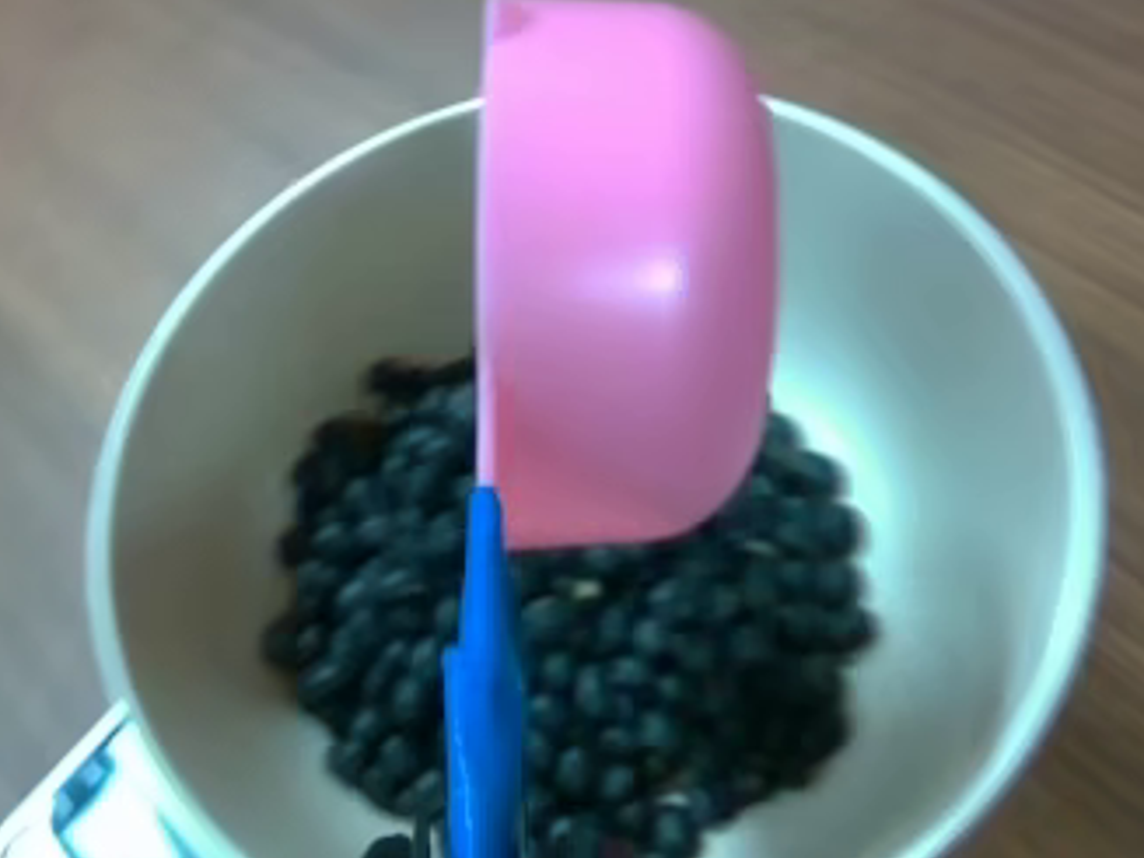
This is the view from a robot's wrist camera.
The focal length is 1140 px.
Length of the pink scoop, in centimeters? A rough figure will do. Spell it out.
seven centimetres
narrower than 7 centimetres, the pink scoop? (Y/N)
Y
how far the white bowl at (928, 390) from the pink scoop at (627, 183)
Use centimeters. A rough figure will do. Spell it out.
eleven centimetres
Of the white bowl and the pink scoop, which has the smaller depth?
the pink scoop
